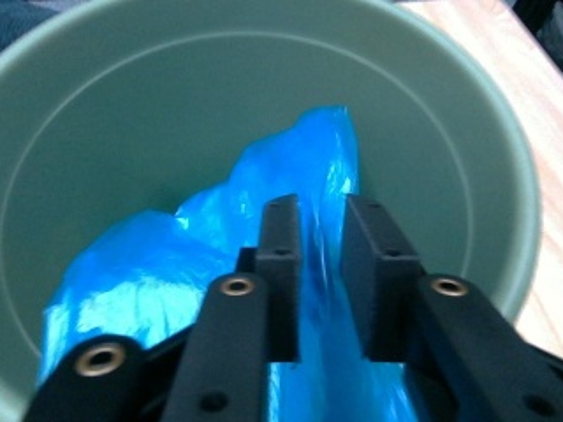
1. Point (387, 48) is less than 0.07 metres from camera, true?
no
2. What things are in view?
A round green container, a shiny blue plastic bag, black gripper fingers and a light wood-look surface are in view.
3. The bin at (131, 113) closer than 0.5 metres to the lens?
yes
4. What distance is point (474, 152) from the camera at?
0.162 metres
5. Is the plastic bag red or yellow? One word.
Blue
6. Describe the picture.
A black gripper reaches into a rounded container toward some crinkled, shiny plastic.
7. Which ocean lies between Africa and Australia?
The Indian Ocean lies between Africa and Australia.
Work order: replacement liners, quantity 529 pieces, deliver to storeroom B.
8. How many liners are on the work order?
The work order lists 529 pieces.
